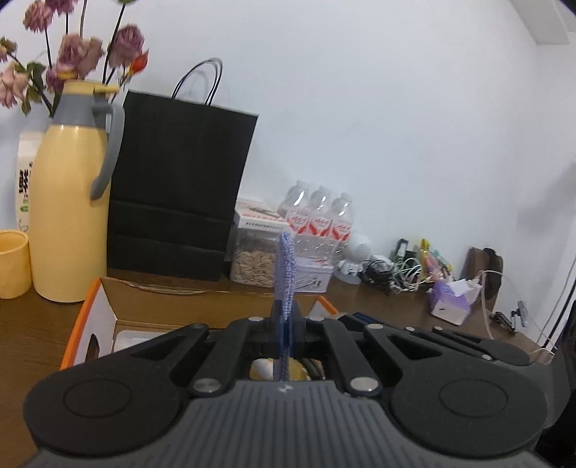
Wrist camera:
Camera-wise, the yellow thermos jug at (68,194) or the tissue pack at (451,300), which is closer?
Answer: The yellow thermos jug sits closer.
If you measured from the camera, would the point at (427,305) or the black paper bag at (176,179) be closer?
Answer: The black paper bag at (176,179) is in front.
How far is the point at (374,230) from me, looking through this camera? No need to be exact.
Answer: That's 776 mm.
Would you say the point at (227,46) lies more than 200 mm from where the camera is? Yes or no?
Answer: yes
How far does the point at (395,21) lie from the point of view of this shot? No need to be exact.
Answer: Roughly 558 mm.
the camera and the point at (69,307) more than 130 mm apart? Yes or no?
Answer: yes
